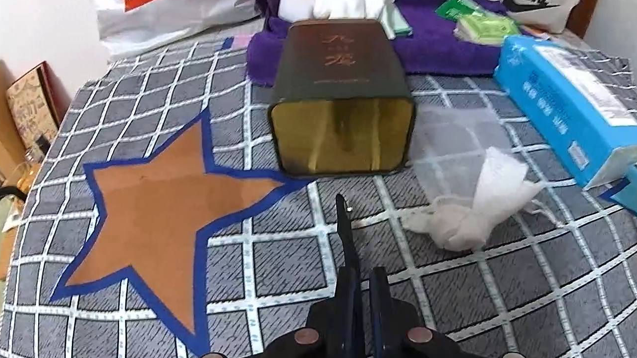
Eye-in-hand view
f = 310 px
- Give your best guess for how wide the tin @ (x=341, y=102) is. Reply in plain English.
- The width of the tin @ (x=341, y=102) is 0.074 m.
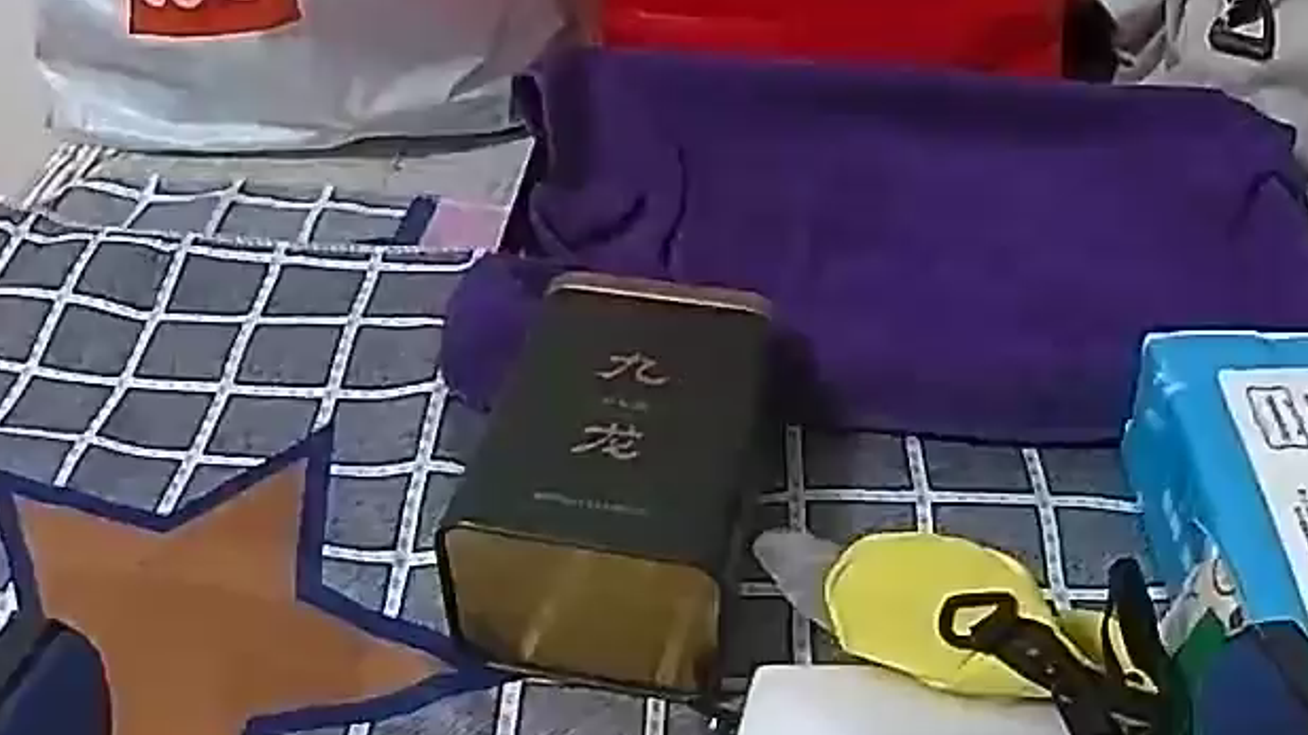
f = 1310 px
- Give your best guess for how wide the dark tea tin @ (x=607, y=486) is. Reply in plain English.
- The width of the dark tea tin @ (x=607, y=486) is 0.080 m.
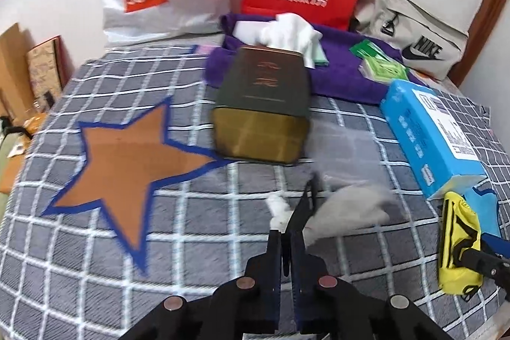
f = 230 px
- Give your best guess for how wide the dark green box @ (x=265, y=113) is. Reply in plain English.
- The width of the dark green box @ (x=265, y=113) is 0.075 m.
